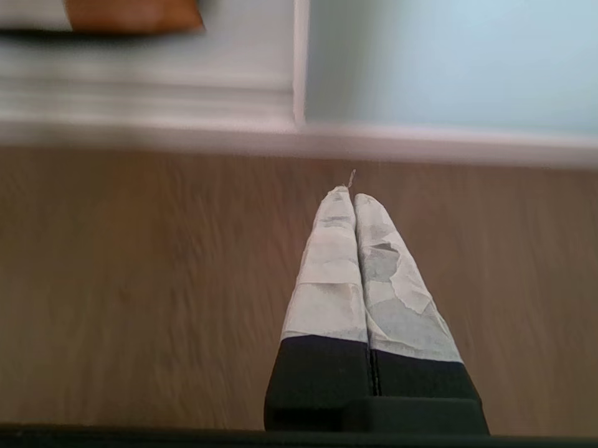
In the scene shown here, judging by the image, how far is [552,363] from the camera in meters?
0.664

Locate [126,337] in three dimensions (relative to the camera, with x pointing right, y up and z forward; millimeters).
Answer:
(-276, -182, 650)

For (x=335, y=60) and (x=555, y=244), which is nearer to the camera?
(x=335, y=60)

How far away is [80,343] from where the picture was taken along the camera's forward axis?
64.4cm

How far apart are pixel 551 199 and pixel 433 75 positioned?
387 mm

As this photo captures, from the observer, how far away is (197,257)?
0.697m

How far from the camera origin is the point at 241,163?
755 mm

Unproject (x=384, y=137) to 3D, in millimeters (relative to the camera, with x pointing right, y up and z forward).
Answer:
(152, 154, 706)

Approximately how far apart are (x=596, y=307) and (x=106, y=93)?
0.954 m

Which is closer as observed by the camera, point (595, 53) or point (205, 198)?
point (595, 53)

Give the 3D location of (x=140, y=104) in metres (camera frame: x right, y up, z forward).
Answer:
(-0.277, 0.210, 0.710)

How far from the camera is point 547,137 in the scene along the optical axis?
0.695 m

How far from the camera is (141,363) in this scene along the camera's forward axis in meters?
0.638

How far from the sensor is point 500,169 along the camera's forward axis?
2.504 ft

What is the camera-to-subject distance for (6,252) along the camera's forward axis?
0.686 metres

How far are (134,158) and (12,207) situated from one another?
219 mm

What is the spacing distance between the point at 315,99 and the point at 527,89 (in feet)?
1.045

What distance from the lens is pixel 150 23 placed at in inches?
25.38

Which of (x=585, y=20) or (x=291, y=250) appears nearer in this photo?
(x=585, y=20)

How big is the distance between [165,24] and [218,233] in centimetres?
35.0

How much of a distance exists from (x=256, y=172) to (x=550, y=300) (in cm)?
58.0
